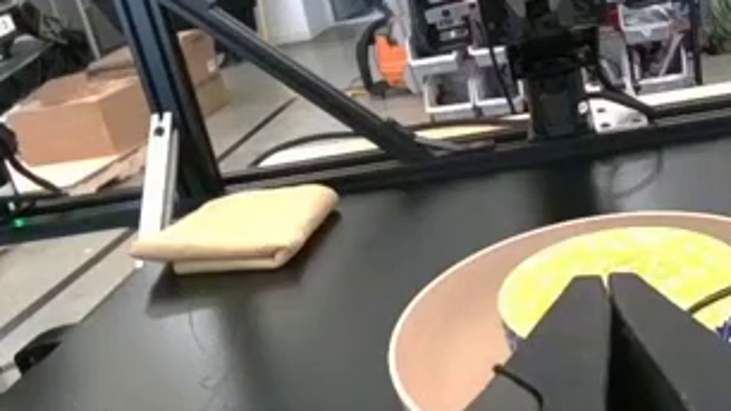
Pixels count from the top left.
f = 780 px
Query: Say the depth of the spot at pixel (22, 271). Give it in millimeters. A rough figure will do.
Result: Somewhere near 3172 mm.
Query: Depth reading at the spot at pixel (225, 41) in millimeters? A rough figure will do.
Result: I'd estimate 742 mm.
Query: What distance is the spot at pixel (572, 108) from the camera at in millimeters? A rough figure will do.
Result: I'd estimate 704 mm.
